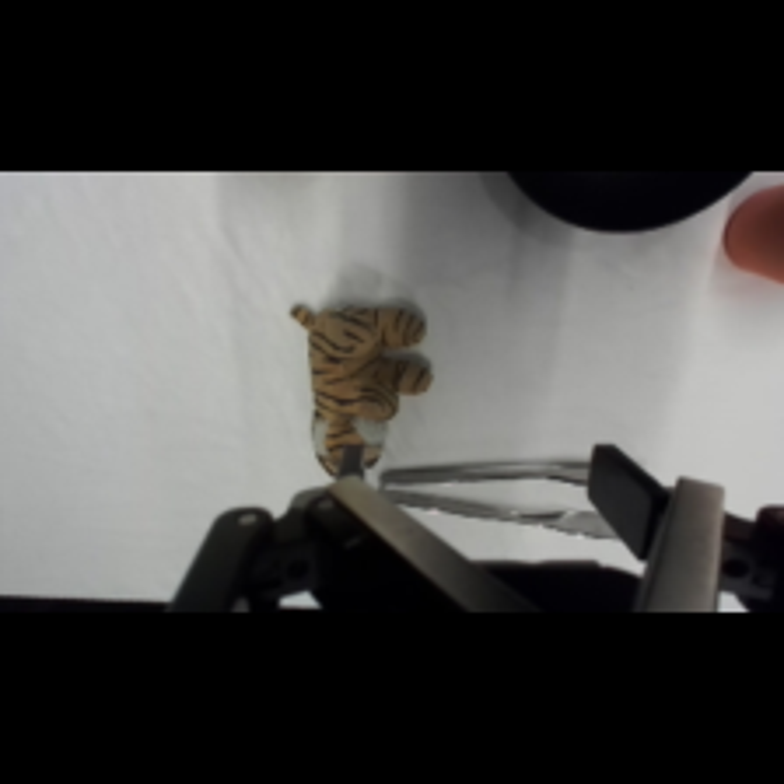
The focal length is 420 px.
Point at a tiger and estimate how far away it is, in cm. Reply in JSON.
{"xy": [358, 390], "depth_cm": 30.8}
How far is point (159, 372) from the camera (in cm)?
37.2
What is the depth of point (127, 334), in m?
0.36
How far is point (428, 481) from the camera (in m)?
0.39
